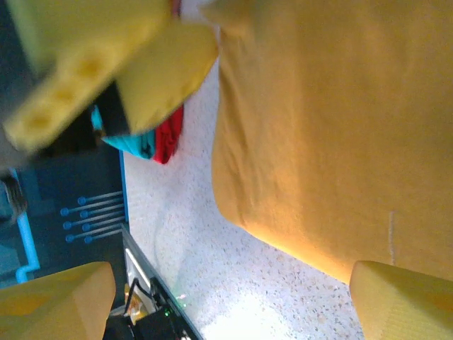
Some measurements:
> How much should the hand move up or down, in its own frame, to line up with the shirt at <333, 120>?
2.7 cm up
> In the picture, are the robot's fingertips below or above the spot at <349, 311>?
above
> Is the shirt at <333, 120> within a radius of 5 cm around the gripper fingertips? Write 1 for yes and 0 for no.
0
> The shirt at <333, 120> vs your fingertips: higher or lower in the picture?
higher
